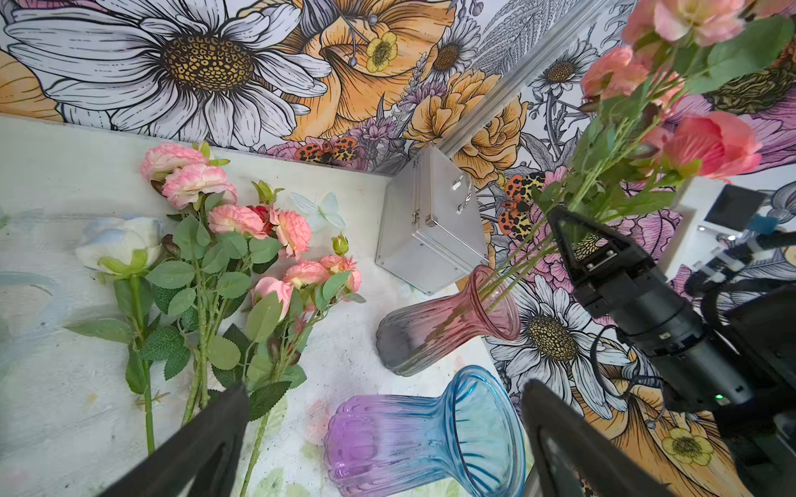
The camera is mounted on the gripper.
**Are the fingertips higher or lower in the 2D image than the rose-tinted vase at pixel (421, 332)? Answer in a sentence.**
In the 2D image, the fingertips appear lower than the rose-tinted vase at pixel (421, 332).

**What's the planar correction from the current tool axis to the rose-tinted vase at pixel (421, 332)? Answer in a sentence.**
The alignment correction needed for the rose-tinted vase at pixel (421, 332) in the gripper's own frame is 0.049 m to the right and 0.223 m down.

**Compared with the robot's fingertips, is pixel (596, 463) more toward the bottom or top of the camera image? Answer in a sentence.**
Pixel (596, 463) is closer to the bottom edge than the robot's fingertips.

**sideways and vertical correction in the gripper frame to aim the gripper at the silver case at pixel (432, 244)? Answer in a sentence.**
To line the gripper up with the silver case at pixel (432, 244) in its own frame, it should move 0.079 m to the right and 0.150 m down.

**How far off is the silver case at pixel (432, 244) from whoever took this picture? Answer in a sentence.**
The silver case at pixel (432, 244) sits about 0.515 m away.

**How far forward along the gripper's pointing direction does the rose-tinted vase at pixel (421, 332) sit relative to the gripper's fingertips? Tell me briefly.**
0.261 m more.

